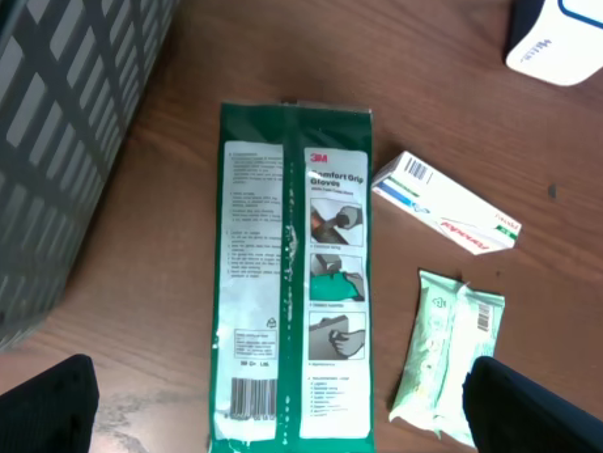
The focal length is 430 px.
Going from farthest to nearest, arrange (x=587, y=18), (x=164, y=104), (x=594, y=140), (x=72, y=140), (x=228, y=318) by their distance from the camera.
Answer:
(x=594, y=140) > (x=587, y=18) > (x=164, y=104) > (x=228, y=318) > (x=72, y=140)

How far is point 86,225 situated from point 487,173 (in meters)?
0.370

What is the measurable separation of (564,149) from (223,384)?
0.413m

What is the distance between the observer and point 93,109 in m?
0.211

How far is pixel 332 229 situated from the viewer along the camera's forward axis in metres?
0.366

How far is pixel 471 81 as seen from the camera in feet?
1.462

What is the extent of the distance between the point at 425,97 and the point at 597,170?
0.203 m

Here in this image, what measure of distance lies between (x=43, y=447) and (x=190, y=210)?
29.1 centimetres

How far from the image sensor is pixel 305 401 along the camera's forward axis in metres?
0.336

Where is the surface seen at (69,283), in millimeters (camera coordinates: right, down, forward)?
(-184, 45, 325)

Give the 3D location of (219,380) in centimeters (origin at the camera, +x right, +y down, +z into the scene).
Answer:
(-6.5, 12.0, 32.8)

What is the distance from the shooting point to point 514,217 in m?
0.429

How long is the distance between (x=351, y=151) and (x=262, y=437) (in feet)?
0.829

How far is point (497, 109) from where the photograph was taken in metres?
0.447

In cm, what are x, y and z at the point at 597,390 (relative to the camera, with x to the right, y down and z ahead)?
(28.2, 15.7, 41.7)

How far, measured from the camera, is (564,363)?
0.414m

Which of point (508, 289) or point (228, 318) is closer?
point (228, 318)

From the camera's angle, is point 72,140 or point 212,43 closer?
point 72,140

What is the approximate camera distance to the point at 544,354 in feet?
1.348

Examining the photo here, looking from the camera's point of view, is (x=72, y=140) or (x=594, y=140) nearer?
(x=72, y=140)

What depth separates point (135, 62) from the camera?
265 millimetres

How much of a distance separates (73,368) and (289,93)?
13.73 inches

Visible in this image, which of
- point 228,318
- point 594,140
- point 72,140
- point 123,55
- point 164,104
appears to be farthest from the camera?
point 594,140
